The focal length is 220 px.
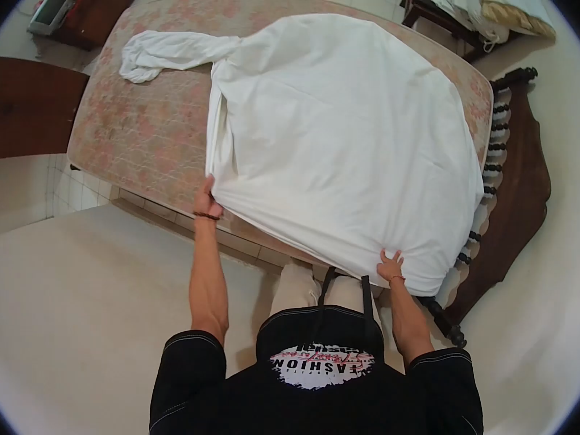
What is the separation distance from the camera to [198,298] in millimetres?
385

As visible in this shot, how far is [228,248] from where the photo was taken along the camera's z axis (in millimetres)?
1302

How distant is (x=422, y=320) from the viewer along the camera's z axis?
1.265ft

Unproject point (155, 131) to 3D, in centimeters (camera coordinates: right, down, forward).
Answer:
(-52.7, -34.0, 71.6)

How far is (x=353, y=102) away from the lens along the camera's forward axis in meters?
0.640

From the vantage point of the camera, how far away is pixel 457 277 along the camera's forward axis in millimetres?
709

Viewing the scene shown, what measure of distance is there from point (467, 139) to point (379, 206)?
1.419 ft

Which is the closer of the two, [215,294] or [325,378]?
[325,378]

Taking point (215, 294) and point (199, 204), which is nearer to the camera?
point (215, 294)

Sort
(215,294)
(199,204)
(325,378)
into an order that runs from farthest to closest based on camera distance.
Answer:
(199,204)
(215,294)
(325,378)

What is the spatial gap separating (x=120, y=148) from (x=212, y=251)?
0.731 m

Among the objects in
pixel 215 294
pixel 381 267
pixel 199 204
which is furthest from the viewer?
pixel 381 267

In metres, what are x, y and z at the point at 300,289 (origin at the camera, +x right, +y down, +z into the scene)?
(0.031, 0.208, 0.627)

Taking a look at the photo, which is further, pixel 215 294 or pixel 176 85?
pixel 176 85

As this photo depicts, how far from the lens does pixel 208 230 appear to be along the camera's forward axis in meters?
0.490

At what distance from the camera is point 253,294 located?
0.989m

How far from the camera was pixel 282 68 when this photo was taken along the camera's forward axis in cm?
61.3

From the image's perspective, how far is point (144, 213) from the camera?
1.273 metres

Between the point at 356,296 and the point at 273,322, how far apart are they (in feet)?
1.296

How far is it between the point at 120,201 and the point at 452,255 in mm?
2059

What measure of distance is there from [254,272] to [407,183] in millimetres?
879

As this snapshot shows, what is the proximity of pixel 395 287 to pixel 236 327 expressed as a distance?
0.591 meters

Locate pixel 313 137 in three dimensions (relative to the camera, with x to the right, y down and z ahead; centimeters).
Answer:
(7.5, -24.9, 66.8)
